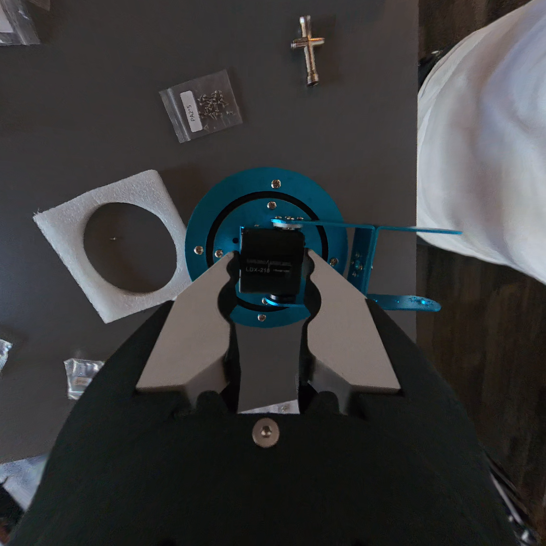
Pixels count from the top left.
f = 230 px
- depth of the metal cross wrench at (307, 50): 7.5 in
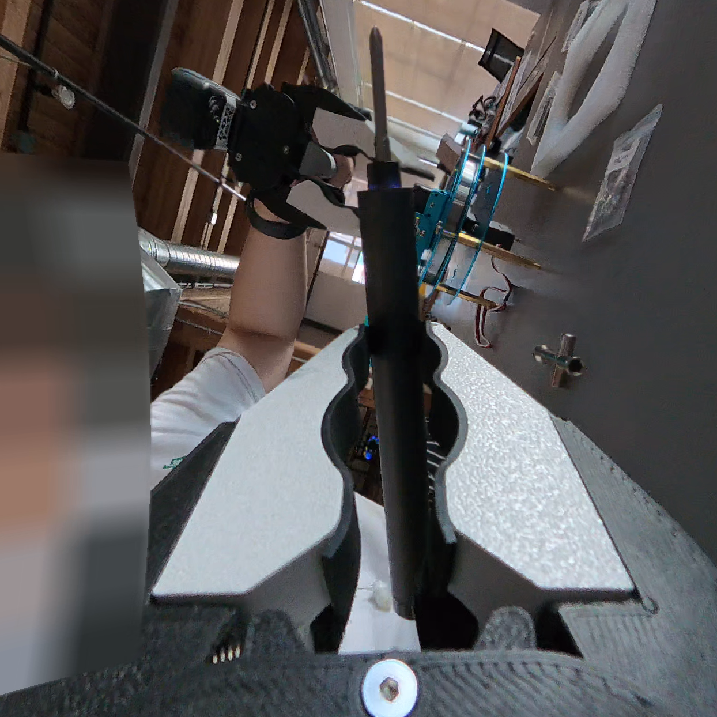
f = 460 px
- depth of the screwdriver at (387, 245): 5.3 in
